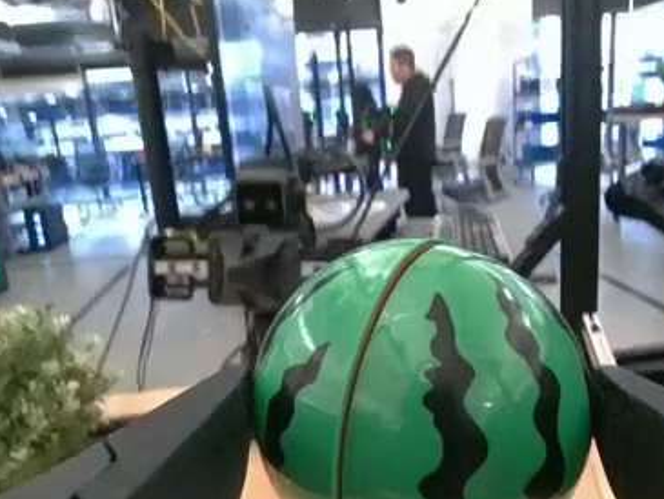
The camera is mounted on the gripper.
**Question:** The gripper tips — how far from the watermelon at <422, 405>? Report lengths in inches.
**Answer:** 1 inch.

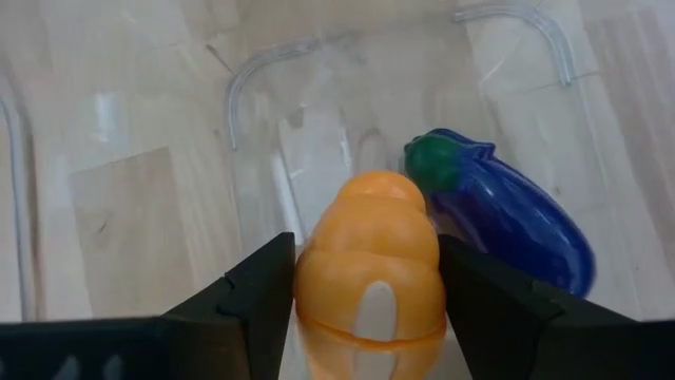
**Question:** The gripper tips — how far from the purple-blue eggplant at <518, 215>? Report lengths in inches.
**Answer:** 2 inches.

